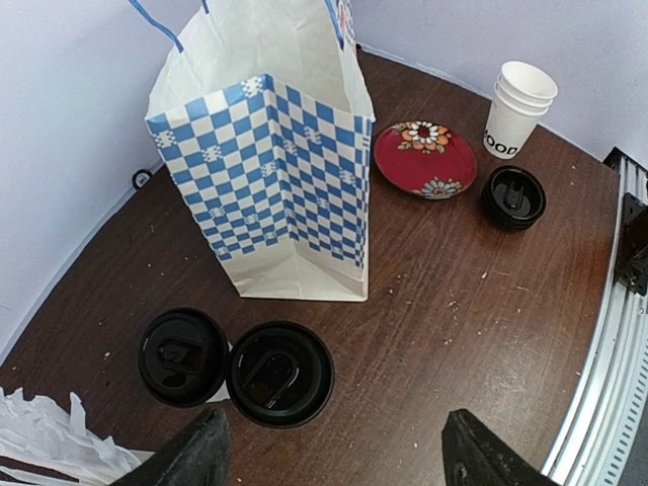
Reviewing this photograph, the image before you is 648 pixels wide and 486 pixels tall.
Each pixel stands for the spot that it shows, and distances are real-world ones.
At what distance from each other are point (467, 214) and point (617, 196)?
324mm

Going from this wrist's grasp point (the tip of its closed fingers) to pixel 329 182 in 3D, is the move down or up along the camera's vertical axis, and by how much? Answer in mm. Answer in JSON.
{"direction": "up", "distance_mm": 101}

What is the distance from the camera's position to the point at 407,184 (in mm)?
461

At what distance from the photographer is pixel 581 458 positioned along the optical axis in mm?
286

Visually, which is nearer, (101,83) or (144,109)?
(101,83)

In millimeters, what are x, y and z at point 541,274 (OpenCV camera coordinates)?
(281, 29, 402)

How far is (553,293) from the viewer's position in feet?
1.275

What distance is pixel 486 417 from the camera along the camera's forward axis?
32.6cm

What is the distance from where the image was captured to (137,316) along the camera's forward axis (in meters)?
0.399

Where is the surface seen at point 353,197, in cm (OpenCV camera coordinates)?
(1.4, -3.8, 23.2)

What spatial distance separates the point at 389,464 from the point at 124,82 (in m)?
0.619

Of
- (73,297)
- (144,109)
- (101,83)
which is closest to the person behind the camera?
(101,83)

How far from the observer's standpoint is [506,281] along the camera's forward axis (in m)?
0.401

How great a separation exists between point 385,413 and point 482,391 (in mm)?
114

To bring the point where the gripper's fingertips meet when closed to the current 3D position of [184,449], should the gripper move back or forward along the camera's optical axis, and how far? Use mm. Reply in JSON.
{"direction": "back", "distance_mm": 25}

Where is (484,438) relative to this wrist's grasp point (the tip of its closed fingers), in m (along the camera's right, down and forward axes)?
(0.037, -0.006, -0.022)

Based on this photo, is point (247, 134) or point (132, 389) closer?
point (247, 134)

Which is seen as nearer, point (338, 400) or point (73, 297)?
point (338, 400)

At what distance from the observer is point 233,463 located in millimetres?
316

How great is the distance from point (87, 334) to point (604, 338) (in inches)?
28.26

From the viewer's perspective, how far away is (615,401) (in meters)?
0.310

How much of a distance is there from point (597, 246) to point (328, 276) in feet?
1.365

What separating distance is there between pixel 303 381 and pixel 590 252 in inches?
17.86

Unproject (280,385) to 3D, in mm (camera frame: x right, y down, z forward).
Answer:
(-39, 100, 242)

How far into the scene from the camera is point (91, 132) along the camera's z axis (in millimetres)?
403

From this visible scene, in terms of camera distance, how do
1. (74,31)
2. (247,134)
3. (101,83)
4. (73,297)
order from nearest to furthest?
1. (247,134)
2. (74,31)
3. (101,83)
4. (73,297)

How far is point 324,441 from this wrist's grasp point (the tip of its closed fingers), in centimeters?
27.6
